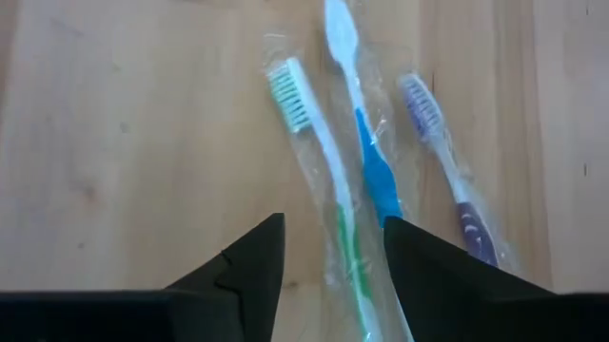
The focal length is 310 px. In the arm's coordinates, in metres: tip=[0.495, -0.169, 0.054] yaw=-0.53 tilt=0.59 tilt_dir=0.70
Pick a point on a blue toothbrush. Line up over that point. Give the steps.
Blue toothbrush: pixel (366, 142)
Going straight down, the gripper lands at: (318, 229)
Offset right in the image ≈ 0.021 m
Offset up in the image ≈ 0.038 m
Image right, in the arm's axes = (cos(yaw), sin(yaw)) = (cos(-0.53), sin(-0.53)) = (0.863, -0.506)
Image up, in the arm's axes = (-sin(yaw), cos(yaw)) = (0.506, 0.863)
Move = offset right × image right + offset up × image up = 0.021 × (0.863, -0.506) + 0.038 × (0.506, 0.863) = (0.037, 0.022) m
Target = tip + move = (0.495, -0.169) + (0.037, 0.022) = (0.532, -0.147) m
Distance to move = √(0.037² + 0.022²) = 0.043 m
Already lined up (within 0.02 m)? 0.043 ≥ 0.02, so no
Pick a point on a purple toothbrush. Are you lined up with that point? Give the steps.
Purple toothbrush: pixel (474, 229)
Going straight down, the gripper lands at: (318, 229)
Offset right in the image ≈ 0.074 m
Offset up in the image ≈ 0.000 m
Image right, in the arm's axes = (cos(yaw), sin(yaw)) = (cos(-0.53), sin(-0.53)) = (0.863, -0.506)
Image up, in the arm's axes = (-sin(yaw), cos(yaw)) = (0.506, 0.863)
Move = offset right × image right + offset up × image up = 0.074 × (0.863, -0.506) + 0.000 × (0.506, 0.863) = (0.064, -0.037) m
Target = tip + move = (0.495, -0.169) + (0.064, -0.037) = (0.559, -0.206) m
Distance to move = √(0.064² + (-0.037)²) = 0.074 m
Lined up (within 0.02 m)? 0.074 ≥ 0.02, so no
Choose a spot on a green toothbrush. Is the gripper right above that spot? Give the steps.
Green toothbrush: pixel (336, 169)
Going straight down, the gripper lands at: (318, 229)
Offset right in the image ≈ 0.007 m
Offset up in the image ≈ 0.026 m
Image right, in the arm's axes = (cos(yaw), sin(yaw)) = (cos(-0.53), sin(-0.53)) = (0.863, -0.506)
Image up, in the arm's axes = (-sin(yaw), cos(yaw)) = (0.506, 0.863)
Move = offset right × image right + offset up × image up = 0.007 × (0.863, -0.506) + 0.026 × (0.506, 0.863) = (0.019, 0.019) m
Target = tip + move = (0.495, -0.169) + (0.019, 0.019) = (0.514, -0.150) m
Distance to move = √(0.019² + 0.019²) = 0.027 m
Lined up (within 0.02 m)? 0.027 ≥ 0.02, so no
